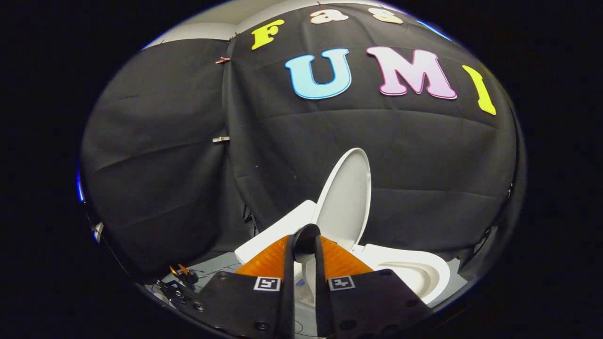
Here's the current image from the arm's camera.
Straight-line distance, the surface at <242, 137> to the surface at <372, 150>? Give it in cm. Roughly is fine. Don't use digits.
seventy-eight centimetres
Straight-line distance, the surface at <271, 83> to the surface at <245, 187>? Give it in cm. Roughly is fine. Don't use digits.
seventy-nine centimetres
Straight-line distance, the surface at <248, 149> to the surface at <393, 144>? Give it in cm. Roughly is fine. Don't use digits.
eighty-three centimetres
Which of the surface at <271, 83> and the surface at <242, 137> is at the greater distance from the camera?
the surface at <242, 137>
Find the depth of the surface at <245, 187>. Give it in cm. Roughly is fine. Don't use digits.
one hundred one centimetres
